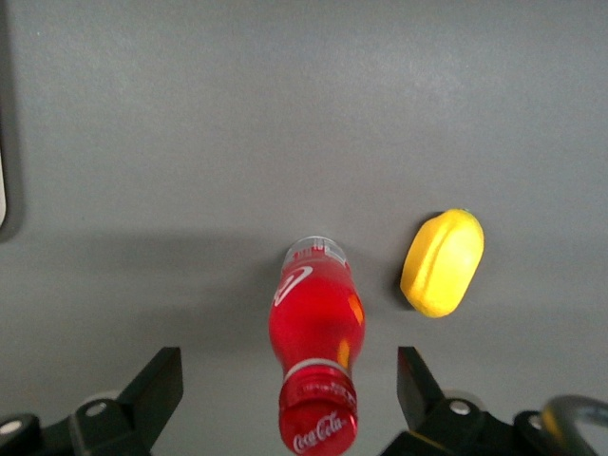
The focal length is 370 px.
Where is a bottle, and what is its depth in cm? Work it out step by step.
Location: (317, 317)
Opposite edges: (273, 346), (361, 346)
Apparent size = 361 - 273 = 88 px
Actual size: about 4.0 cm
Distance from the camera = focal length * actual size / apparent size = 370 * 4.0 / 88 = 16.8 cm
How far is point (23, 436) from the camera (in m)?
0.089
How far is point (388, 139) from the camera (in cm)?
27.8
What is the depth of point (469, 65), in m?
0.270
